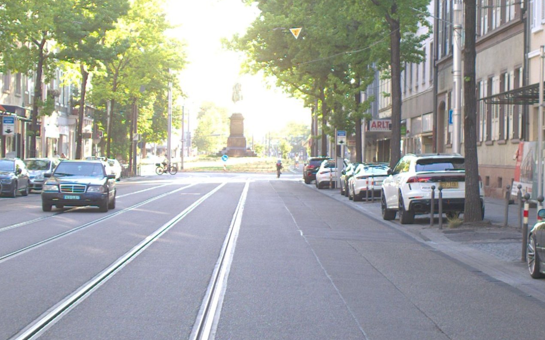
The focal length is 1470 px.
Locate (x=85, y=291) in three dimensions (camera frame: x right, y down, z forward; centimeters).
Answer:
(-204, 132, 1594)

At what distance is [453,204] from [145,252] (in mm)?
11211

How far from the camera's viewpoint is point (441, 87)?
75782 mm

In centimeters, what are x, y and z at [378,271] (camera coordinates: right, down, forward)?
(142, 135, 1970)

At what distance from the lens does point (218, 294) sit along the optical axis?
1591 centimetres

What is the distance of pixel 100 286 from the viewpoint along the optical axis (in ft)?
53.8

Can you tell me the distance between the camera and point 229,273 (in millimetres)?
18840

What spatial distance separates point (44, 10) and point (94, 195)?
17.7 meters

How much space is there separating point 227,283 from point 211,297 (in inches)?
67.0

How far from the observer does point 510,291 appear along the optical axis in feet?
56.5

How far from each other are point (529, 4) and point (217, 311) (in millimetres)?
38537

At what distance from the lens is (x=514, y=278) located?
1952cm

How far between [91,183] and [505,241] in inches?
582

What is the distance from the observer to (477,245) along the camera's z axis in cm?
2649

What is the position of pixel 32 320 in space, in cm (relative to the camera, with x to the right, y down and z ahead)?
(-213, 133, 1298)

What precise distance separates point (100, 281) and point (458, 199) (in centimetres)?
1843

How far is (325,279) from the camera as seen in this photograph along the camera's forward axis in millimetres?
18048

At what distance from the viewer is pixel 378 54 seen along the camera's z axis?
67039 mm
